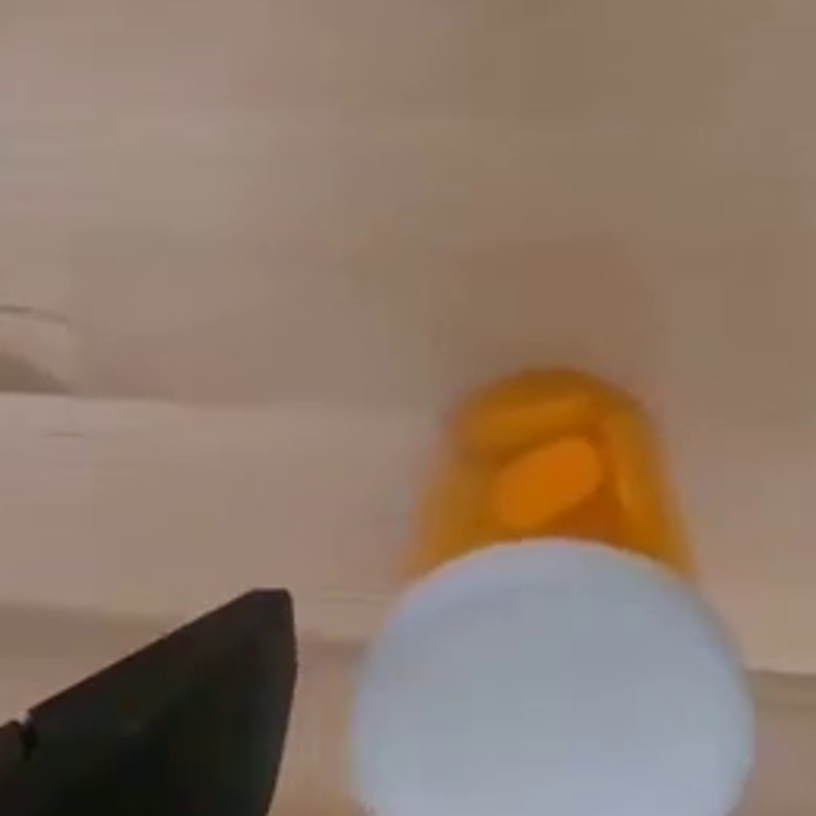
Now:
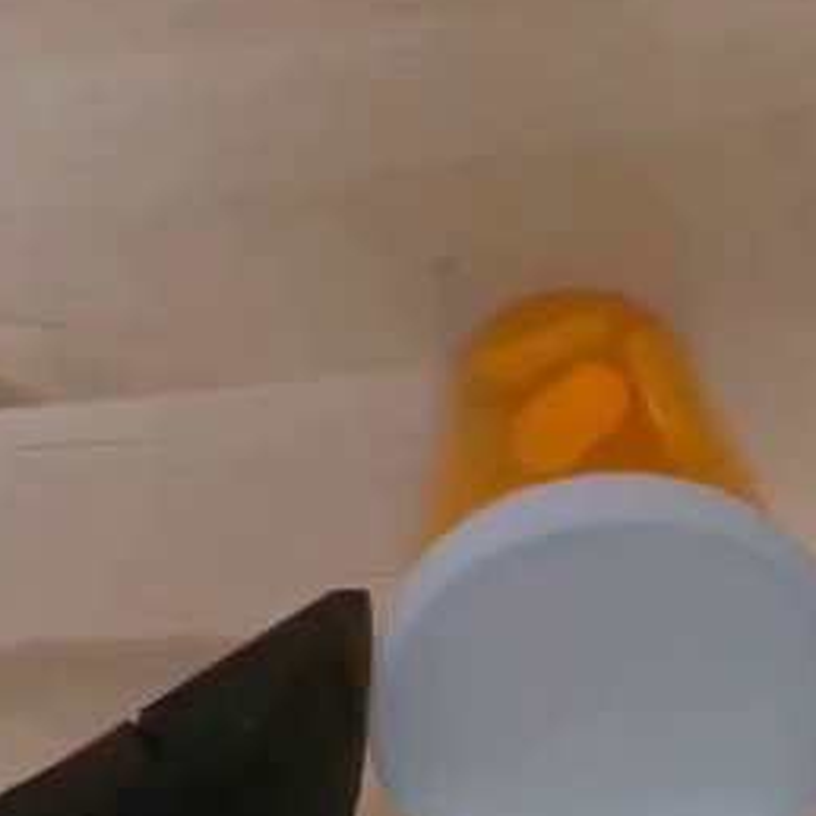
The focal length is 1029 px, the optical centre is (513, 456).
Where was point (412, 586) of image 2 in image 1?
[393, 616]
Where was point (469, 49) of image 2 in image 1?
[501, 154]
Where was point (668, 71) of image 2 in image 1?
[669, 198]
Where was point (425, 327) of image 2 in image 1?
[426, 382]
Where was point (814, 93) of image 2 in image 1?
[791, 236]
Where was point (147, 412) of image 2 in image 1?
[168, 418]
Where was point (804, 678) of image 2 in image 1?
[697, 739]
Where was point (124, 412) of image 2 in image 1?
[148, 415]
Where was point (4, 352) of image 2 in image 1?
[50, 347]
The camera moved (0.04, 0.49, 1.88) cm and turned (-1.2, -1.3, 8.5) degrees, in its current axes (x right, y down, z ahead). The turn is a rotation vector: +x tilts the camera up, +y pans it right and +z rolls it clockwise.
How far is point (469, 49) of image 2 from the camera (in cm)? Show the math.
Same point in image 1: (501, 154)
Lens distortion: small
Corrected for the turn = (501, 154) rotated by (1.2, 1.3, -8.5) degrees = (478, 134)
Shift in y = 134 - 49 = 85 px
Pixels from centre = 134 - 456 = -322 px
Depth = (focal length * move down - pixels from centre * move ahead) / shift = (1029 * 0.49 - (-322) * 1.88) / 85 = (504.21 - (-605.36)) / 85 = 1109.57 / 85 = 13.1 cm
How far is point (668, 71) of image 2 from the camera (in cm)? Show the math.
Same point in image 1: (669, 198)
Lens distortion: small
Corrected for the turn = (669, 198) rotated by (1.2, 1.3, -8.5) degrees = (652, 152)
Shift in y = 152 - 71 = 81 px
Pixels from centre = 152 - 456 = -304 px
Depth = (focal length * move down - pixels from centre * move ahead) / shift = (1029 * 0.49 - (-304) * 1.88) / 81 = (504.21 - (-571.52)) / 81 = 1075.73 / 81 = 13.3 cm
